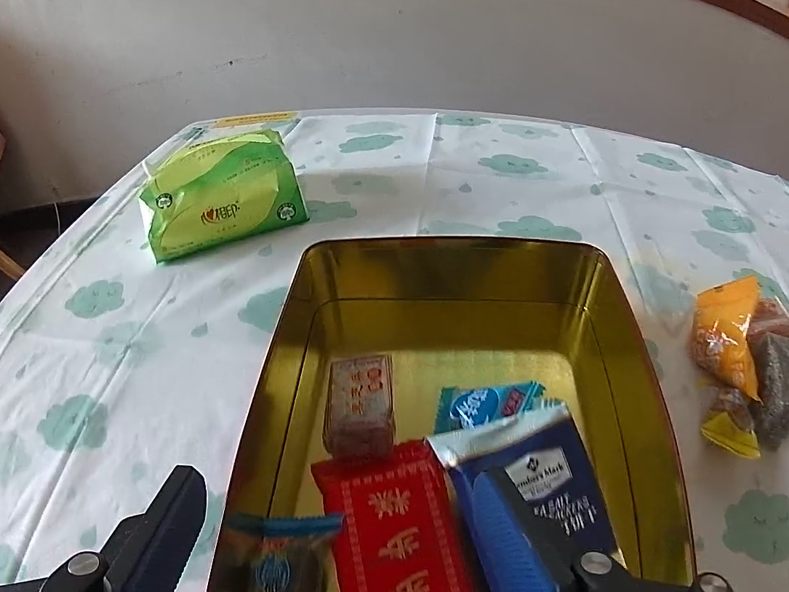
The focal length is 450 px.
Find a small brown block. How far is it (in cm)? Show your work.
Location: (361, 408)
Endpoints: (325, 408), (393, 404)
Apparent size = √((393 - 325)² + (408 - 404)²) = 68 px
True size ≈ 3.1 cm
Depth = focal length · true size / apparent size = 450 · 3.1 / 68 = 20.5 cm
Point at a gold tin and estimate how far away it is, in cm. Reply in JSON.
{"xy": [459, 277], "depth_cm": 25.6}
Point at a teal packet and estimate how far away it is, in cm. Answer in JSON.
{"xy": [488, 406], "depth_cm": 18.4}
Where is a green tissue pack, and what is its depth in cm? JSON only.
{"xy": [222, 196], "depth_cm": 32.7}
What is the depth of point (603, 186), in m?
0.348
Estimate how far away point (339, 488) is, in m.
0.192
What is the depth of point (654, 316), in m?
0.244
